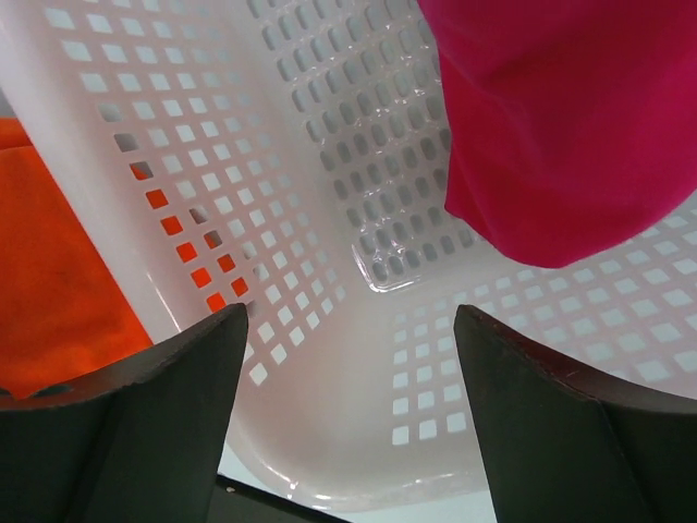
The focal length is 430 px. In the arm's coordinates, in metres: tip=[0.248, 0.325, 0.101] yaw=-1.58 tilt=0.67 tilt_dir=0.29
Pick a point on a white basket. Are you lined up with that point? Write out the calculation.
White basket: at (284, 120)
Spot straight below the gripper: (389, 255)
Error right in the image: about -0.057 m
Error up in the image: about 0.071 m
Image right, in the arm's axes = (cos(yaw), sin(yaw)) = (cos(-1.58), sin(-1.58)) = (-0.009, -1.000)
Image up, in the arm's axes = (-sin(yaw), cos(yaw)) = (1.000, -0.009)
Move = error right * image right + error up * image up = -0.057 * (-0.009, -1.000) + 0.071 * (1.000, -0.009) = (0.072, 0.056) m
Goal = tip + move = (0.248, 0.325) + (0.072, 0.056) = (0.320, 0.381) m
Length of the move = sqrt(0.072^2 + 0.056^2) = 0.091 m
Lined up (within 0.02 m)? 0.091 >= 0.02, so no
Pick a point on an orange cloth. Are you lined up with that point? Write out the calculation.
Orange cloth: at (69, 324)
Spot straight below the gripper: (389, 255)
Error right in the image: about -0.129 m
Error up in the image: about -0.017 m
Image right, in the arm's axes = (cos(yaw), sin(yaw)) = (cos(-1.58), sin(-1.58)) = (-0.009, -1.000)
Image up, in the arm's axes = (-sin(yaw), cos(yaw)) = (1.000, -0.009)
Move = error right * image right + error up * image up = -0.129 * (-0.009, -1.000) + (-0.017) * (1.000, -0.009) = (-0.016, 0.129) m
Goal = tip + move = (0.248, 0.325) + (-0.016, 0.129) = (0.232, 0.454) m
Length of the move = sqrt((-0.016)^2 + 0.129^2) = 0.130 m
Lined up (within 0.02 m)? 0.130 >= 0.02, so no
